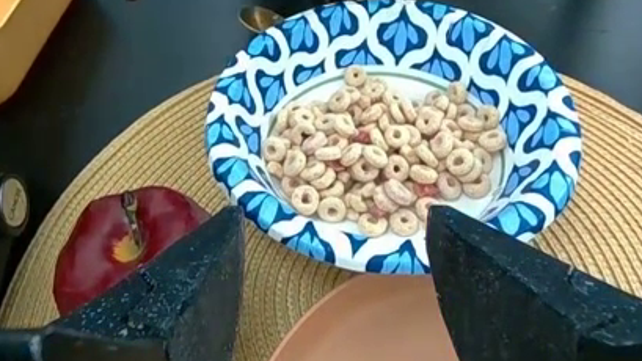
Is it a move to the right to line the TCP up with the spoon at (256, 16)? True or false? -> False.
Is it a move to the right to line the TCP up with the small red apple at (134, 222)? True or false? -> False.
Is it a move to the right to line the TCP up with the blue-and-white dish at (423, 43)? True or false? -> True.
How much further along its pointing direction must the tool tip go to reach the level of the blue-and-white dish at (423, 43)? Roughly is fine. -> About 9 in.
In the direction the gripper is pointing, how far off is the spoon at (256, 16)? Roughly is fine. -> About 12 in.
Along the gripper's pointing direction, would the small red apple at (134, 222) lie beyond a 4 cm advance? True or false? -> True.
